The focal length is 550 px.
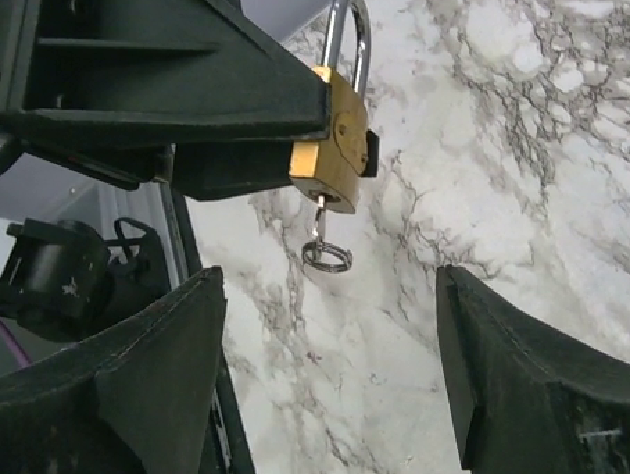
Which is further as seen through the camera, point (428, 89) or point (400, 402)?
point (428, 89)

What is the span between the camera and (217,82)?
143 millimetres

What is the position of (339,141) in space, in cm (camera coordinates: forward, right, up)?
(14.4, 0.7, 2.6)

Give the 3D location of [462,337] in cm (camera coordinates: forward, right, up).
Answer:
(11.8, 3.2, -2.2)

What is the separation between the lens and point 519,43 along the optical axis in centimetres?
44.2

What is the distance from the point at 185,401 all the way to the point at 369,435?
28.4 cm

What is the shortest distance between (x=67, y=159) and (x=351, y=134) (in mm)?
91

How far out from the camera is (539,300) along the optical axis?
346mm

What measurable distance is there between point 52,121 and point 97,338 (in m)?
0.07

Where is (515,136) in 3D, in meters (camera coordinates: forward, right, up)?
(0.407, 0.155, 0.077)

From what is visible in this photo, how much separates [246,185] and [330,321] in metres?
0.26

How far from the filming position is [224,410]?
0.46 metres

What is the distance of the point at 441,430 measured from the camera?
13.69 inches

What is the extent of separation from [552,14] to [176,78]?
1.316 ft

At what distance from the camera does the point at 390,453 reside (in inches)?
14.20

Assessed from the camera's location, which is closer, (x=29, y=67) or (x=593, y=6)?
(x=29, y=67)

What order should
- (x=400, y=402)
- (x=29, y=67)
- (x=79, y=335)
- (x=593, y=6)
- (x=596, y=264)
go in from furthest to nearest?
(x=79, y=335) > (x=593, y=6) > (x=400, y=402) > (x=596, y=264) > (x=29, y=67)

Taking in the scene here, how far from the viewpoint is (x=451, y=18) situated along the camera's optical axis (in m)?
0.50

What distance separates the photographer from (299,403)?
0.41 metres

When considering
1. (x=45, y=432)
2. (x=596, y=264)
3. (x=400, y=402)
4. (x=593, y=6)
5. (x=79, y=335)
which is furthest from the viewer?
(x=79, y=335)

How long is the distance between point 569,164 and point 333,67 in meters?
0.29

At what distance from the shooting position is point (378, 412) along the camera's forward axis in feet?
1.24
